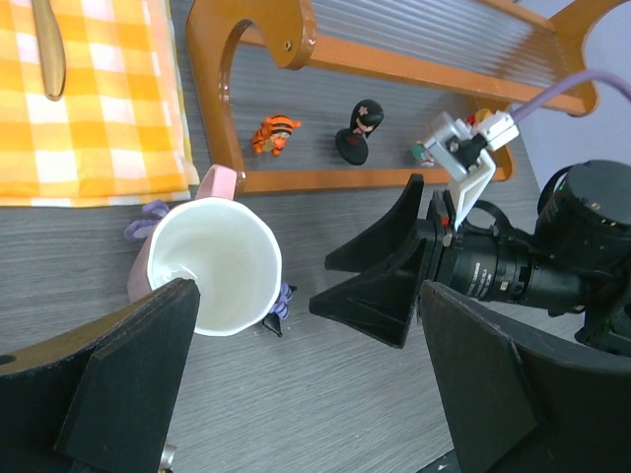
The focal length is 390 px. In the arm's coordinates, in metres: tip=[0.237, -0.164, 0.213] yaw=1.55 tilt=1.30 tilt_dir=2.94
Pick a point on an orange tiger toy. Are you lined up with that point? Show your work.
Orange tiger toy: at (274, 133)
Where the gripper would land, going straight down: (218, 320)
Error right in the image ≈ 0.049 m
Error up in the image ≈ 0.173 m
Image right, in the arm's axes = (cos(yaw), sin(yaw)) = (cos(1.55), sin(1.55)) = (0.021, 1.000)
Image up, in the arm's axes = (-sin(yaw), cos(yaw)) = (-1.000, 0.021)
Move = error right × image right + error up × image up = 0.049 × (0.021, 1.000) + 0.173 × (-1.000, 0.021) = (-0.172, 0.053) m
New position = tip + move = (0.237, -0.164) + (-0.172, 0.053) = (0.065, -0.111) m
Length of the move = √((-0.172)² + 0.053²) = 0.180 m
Lined up (within 0.02 m)? 0.180 ≥ 0.02, so no
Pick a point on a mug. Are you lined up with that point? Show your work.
Mug: at (212, 266)
Where the gripper would land, going straight down: (218, 320)
Error right in the image ≈ 0.013 m
Error up in the image ≈ 0.051 m
Image right, in the arm's axes = (cos(yaw), sin(yaw)) = (cos(1.55), sin(1.55)) = (0.021, 1.000)
Image up, in the arm's axes = (-sin(yaw), cos(yaw)) = (-1.000, 0.021)
Move = error right × image right + error up × image up = 0.013 × (0.021, 1.000) + 0.051 × (-1.000, 0.021) = (-0.051, 0.014) m
New position = tip + move = (0.237, -0.164) + (-0.051, 0.014) = (0.186, -0.150) m
Length of the move = √((-0.051)² + 0.014²) = 0.053 m
Lined up (within 0.02 m)? 0.053 ≥ 0.02, so no
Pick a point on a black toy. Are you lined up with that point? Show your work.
Black toy: at (360, 130)
Where the gripper would land, going straight down: (218, 320)
Error right in the image ≈ 0.158 m
Error up in the image ≈ 0.227 m
Image right, in the arm's axes = (cos(yaw), sin(yaw)) = (cos(1.55), sin(1.55)) = (0.021, 1.000)
Image up, in the arm's axes = (-sin(yaw), cos(yaw)) = (-1.000, 0.021)
Move = error right × image right + error up × image up = 0.158 × (0.021, 1.000) + 0.227 × (-1.000, 0.021) = (-0.224, 0.163) m
New position = tip + move = (0.237, -0.164) + (-0.224, 0.163) = (0.013, -0.001) m
Length of the move = √((-0.224)² + 0.163²) = 0.277 m
Lined up (within 0.02 m)? 0.277 ≥ 0.02, so no
